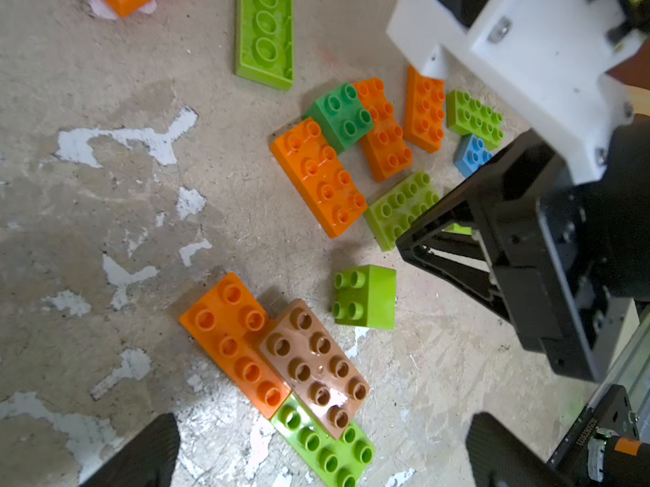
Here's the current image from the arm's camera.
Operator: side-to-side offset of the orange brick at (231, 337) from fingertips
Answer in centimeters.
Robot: For the orange brick at (231, 337): 4.5 centimeters left.
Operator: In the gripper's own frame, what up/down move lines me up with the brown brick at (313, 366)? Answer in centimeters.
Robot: Move the gripper 3.3 centimeters down.
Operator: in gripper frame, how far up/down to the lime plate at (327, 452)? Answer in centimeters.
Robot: Shift 7.6 centimeters down.
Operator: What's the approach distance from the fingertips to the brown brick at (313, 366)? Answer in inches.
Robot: Around 2.2 inches to go.
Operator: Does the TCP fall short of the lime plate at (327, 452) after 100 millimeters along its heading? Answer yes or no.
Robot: No.
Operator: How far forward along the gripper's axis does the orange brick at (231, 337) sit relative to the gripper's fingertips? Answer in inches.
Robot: 2.1 inches from the fingertips.
